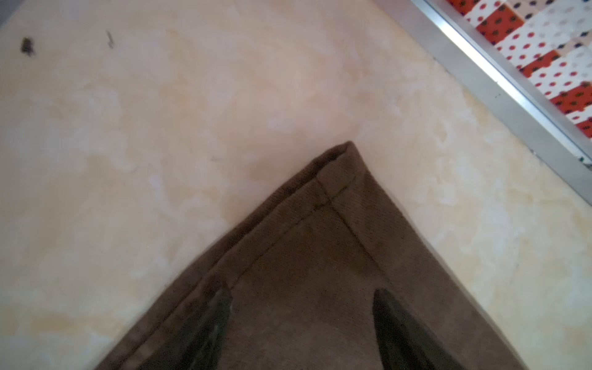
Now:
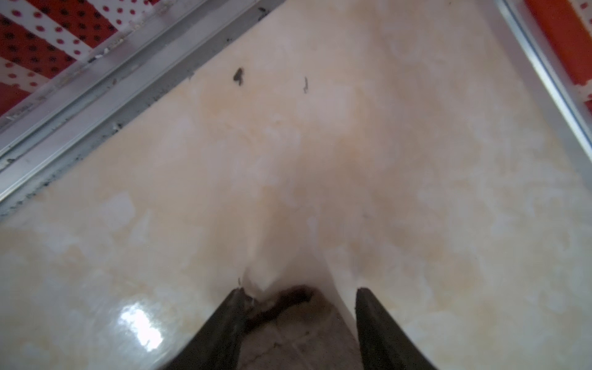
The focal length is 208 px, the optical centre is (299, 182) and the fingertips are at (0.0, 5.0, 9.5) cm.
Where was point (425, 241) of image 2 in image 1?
[287, 169]
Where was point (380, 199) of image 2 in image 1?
[227, 138]
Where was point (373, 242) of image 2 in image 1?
[230, 184]
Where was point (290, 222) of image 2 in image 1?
[131, 185]
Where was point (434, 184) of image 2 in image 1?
[283, 109]
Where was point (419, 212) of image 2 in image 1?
[274, 141]
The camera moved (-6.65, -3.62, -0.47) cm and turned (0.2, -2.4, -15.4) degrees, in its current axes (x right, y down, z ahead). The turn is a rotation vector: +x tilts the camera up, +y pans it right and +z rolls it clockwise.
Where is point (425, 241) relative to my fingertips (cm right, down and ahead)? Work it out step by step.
Same point in image 1: (287, 169)
Lens distortion: small
Without the rotation = (287, 169) rotated by (-0.2, 2.4, 15.4) degrees = (299, 168)
Parallax in x = 299 − 425 = -126 px
Pixels from centre = 299 − 299 = 0 px
Depth = (focal length × move right − pixels from centre × move ahead) / parallax = (208 × (-6.65) − 0 × (-0.47)) / (-126) = (-1383.2 − 0) / (-126) = -1383.2 / (-126) = 11.0 cm
Right of the camera ≈ 6.7 cm
Down from the camera ≈ 2.9 cm
Offset = (right, down, depth) − fingertips = (6.7, 2.9, 11.0) − (0.0, 5.0, 9.5) = (6.7, -2.1, 1.5) cm
Between the fingers? no
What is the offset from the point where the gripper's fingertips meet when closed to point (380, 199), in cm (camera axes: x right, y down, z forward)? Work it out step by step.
Same point in image 1: (227, 138)
Lens distortion: small
Without the rotation = (227, 138) rotated by (-0.2, 2.4, 15.4) degrees = (250, 123)
Parallax in x = 250 − 380 = -130 px
Pixels from centre = 250 − 299 = -49 px
Depth = (focal length × move right − pixels from centre × move ahead) / parallax = (208 × (-6.65) − (-49) × (-0.47)) / (-130) = (-1383.2 − 23.03) / (-130) = -1406.23 / (-130) = 10.8 cm
Right of the camera = (x − centre x) × depth / focal length = (380 − 299) × 10.8 / 208 = 4.2 cm
Down from the camera = (y − centre y) × depth / focal length = (199 − 182) × 10.8 / 208 = 0.9 cm
Offset = (right, down, depth) − fingertips = (4.2, 0.9, 10.8) − (0.0, 5.0, 9.5) = (4.2, -4.1, 1.3) cm
Between the fingers? no
